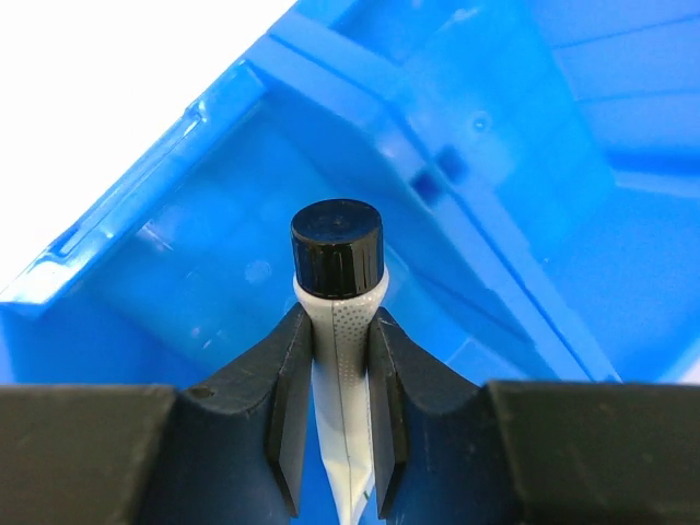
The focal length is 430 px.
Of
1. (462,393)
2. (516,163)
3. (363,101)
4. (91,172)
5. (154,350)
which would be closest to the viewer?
(462,393)

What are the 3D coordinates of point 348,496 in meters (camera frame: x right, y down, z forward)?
(0.000, 0.089, 0.162)

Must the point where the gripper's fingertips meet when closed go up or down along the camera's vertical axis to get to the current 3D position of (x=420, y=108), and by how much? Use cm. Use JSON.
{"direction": "up", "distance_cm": 6.3}

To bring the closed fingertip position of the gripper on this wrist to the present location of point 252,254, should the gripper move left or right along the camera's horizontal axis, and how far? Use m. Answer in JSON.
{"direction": "left", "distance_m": 0.049}

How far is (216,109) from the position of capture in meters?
0.160

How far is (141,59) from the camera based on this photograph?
7.64 inches

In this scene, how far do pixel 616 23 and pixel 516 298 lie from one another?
0.525 feet

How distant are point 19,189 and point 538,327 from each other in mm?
232

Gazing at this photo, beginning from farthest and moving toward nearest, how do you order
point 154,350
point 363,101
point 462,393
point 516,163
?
point 516,163 → point 154,350 → point 363,101 → point 462,393

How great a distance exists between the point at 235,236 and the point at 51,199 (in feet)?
0.280

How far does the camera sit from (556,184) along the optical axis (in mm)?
279

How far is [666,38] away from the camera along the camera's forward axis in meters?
0.201

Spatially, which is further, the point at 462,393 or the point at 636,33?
the point at 636,33

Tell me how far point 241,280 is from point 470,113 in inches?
6.36

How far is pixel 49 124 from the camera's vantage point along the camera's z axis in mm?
190

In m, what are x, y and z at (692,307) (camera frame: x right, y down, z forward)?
(0.174, 0.024, 0.215)

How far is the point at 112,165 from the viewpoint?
0.203m

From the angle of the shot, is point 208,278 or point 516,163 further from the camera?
point 516,163

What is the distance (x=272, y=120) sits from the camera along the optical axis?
206mm

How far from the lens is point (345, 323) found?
0.124 m

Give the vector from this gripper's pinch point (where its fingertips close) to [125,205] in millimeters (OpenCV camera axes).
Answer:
(-79, -39, 7)

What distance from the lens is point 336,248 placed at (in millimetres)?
113

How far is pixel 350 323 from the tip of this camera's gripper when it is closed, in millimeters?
25

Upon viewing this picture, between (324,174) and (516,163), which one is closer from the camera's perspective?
(324,174)

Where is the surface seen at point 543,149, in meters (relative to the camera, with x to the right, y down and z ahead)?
(0.123, -0.070, 0.270)

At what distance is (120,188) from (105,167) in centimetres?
6.0

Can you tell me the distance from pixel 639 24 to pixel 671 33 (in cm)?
1.4
